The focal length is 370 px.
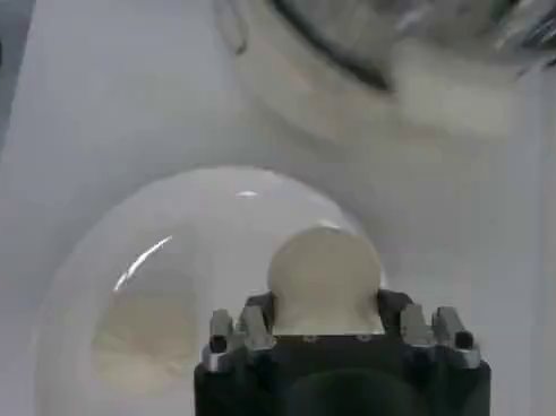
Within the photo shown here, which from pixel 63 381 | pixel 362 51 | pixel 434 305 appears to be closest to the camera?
pixel 362 51

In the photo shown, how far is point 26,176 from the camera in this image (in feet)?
1.069

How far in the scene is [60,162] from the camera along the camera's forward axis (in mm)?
333

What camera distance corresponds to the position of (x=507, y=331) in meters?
0.411

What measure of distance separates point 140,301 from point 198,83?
210 mm

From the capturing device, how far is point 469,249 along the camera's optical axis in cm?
41.3

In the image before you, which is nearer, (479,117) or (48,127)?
(479,117)

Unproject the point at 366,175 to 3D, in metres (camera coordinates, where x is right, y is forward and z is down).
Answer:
(0.096, 0.395, -0.035)

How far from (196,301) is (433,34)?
0.278 m

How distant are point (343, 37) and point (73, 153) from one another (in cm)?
24.9

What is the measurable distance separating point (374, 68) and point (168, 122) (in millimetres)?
204

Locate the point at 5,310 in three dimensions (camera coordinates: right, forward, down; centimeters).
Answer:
(-21.7, 31.1, 8.2)

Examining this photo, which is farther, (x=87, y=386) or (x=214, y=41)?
(x=214, y=41)

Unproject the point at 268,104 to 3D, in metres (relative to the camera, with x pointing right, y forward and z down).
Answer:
(-0.008, 0.376, -0.104)

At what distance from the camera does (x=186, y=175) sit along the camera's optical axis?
32.8 cm

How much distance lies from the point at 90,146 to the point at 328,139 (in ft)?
0.739

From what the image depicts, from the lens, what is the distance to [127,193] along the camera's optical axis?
0.341m

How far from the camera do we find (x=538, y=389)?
1.346 feet

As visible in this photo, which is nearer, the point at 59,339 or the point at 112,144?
the point at 59,339

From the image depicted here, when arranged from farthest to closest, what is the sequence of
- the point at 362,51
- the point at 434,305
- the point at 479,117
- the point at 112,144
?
the point at 434,305 > the point at 112,144 > the point at 362,51 > the point at 479,117

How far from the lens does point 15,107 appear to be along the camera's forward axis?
331mm

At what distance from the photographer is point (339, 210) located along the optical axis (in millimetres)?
354

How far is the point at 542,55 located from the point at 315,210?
0.213 m
